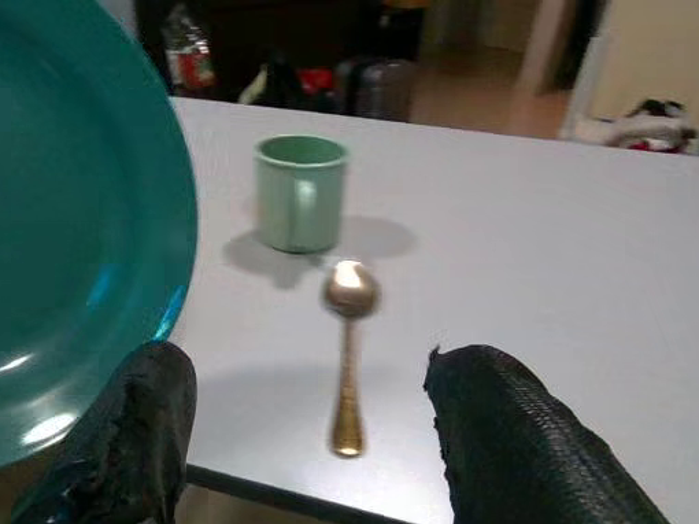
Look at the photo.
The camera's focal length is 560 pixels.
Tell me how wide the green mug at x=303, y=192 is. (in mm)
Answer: Roughly 73 millimetres
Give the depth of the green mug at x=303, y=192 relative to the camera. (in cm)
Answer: Roughly 43.7 centimetres
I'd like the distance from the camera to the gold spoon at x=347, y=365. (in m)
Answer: Roughly 0.355 metres
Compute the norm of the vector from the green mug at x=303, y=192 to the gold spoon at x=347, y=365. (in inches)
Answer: Roughly 6.2 inches
